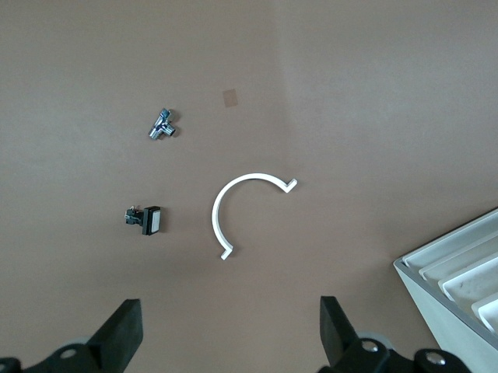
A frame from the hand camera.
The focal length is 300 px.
[INFO] end effector to the curved white strip axial: 15.5 in.
[INFO] the curved white strip above/below tool axis (wrist cam): 2.0 in up.
[INFO] lateral correction for the curved white strip: Right.
